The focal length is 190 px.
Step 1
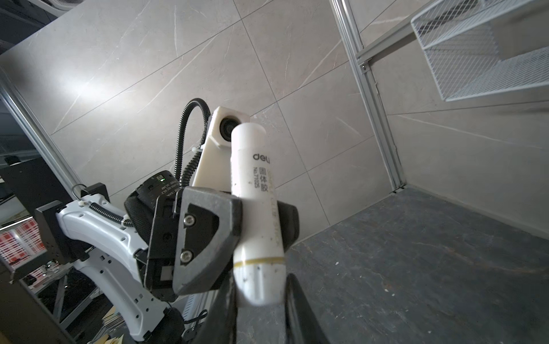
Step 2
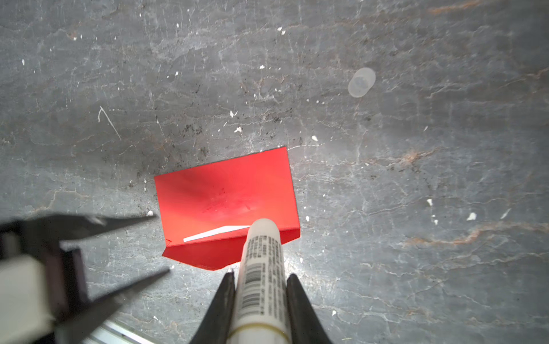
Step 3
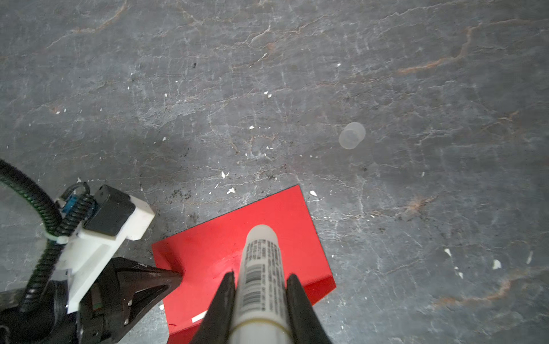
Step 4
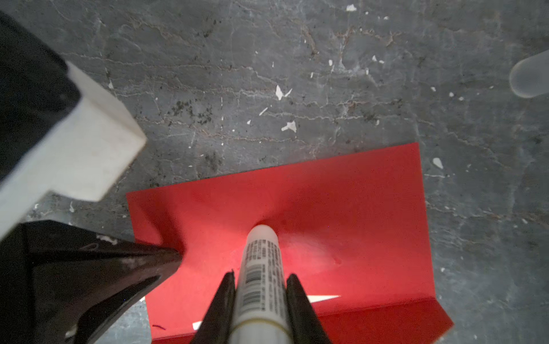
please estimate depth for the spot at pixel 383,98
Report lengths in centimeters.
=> About 14.1 cm
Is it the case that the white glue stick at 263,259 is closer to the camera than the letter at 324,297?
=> Yes
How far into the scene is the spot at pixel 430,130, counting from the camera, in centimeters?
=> About 14.1 cm
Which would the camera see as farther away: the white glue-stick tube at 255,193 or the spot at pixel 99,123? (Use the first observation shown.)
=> The spot at pixel 99,123
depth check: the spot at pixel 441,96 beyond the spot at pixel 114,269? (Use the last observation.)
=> Yes
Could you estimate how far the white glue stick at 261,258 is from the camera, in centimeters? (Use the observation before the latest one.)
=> About 10.1 cm
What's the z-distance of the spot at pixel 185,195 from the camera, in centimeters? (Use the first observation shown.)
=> About 13.7 cm
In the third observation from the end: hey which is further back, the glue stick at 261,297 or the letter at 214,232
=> The letter
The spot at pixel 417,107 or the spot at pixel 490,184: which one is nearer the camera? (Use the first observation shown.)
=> The spot at pixel 490,184
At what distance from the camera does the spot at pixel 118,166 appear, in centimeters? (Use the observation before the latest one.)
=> About 30.2 cm
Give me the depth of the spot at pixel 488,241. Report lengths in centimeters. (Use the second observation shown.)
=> About 23.1 cm
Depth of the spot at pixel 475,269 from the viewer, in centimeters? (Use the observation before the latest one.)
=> About 21.4 cm
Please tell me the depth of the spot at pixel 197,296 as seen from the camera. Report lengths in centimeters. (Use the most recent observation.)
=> About 14.9 cm
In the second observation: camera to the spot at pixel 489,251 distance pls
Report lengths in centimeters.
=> About 23.1 cm
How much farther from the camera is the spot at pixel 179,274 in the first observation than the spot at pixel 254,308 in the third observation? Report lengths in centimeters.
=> 4.9 cm
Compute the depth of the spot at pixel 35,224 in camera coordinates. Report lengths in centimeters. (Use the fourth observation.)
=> About 9.1 cm
